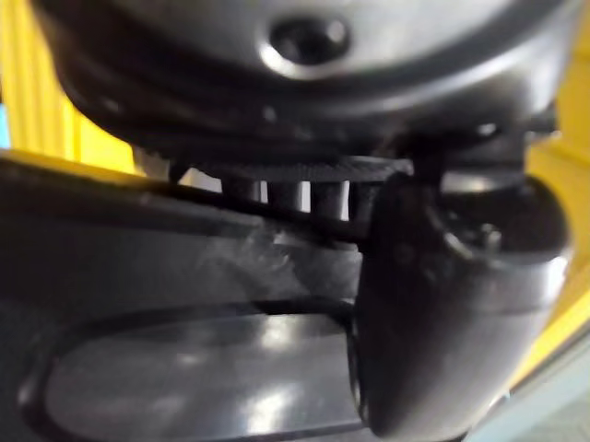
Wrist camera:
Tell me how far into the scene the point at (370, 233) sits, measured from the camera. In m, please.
0.069 m.
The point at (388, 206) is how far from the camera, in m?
0.062 m.
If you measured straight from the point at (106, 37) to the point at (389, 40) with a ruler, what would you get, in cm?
4.4 cm.
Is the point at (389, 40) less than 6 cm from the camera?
Yes.
